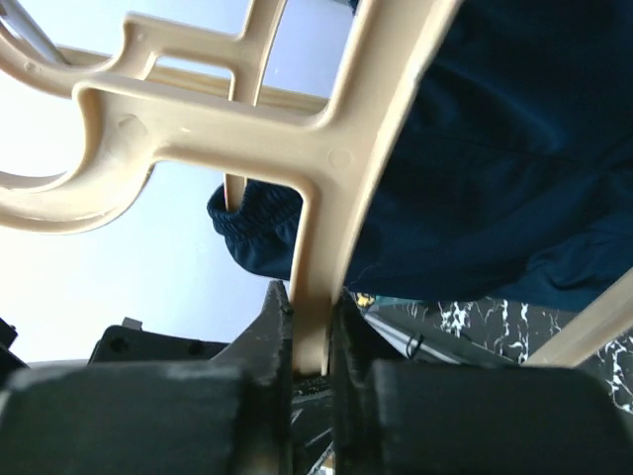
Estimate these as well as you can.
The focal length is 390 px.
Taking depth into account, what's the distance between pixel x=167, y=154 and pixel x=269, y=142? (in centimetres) 2.6
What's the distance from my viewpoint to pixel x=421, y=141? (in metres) 0.234
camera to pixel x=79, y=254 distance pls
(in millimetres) 726
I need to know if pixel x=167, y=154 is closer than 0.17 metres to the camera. Yes.
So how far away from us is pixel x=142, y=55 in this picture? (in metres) 0.182
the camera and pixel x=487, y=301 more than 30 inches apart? No.
